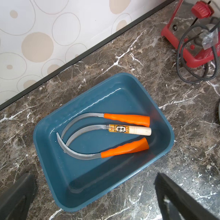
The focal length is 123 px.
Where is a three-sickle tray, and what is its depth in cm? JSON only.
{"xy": [110, 91], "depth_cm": 42.7}
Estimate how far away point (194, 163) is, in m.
0.36
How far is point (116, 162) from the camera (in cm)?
37.4
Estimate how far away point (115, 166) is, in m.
0.37
